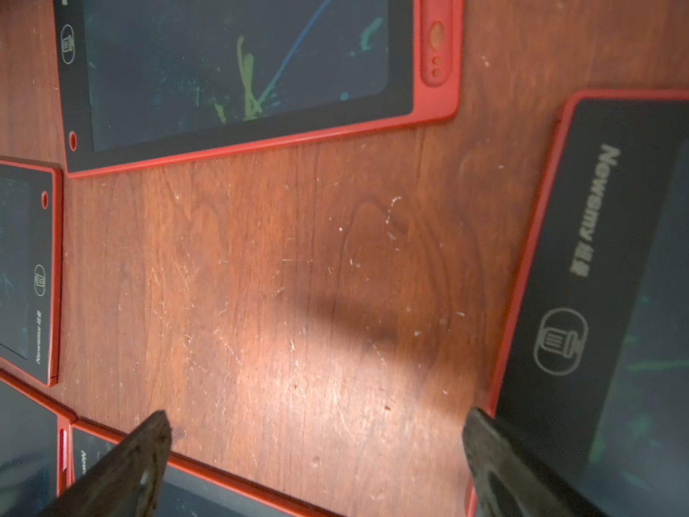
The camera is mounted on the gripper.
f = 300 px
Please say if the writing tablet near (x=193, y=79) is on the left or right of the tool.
Left.

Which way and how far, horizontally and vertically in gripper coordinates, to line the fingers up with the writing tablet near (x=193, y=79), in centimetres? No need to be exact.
Left 6 cm, up 10 cm.

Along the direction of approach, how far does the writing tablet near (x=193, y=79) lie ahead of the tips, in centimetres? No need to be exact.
10 cm.

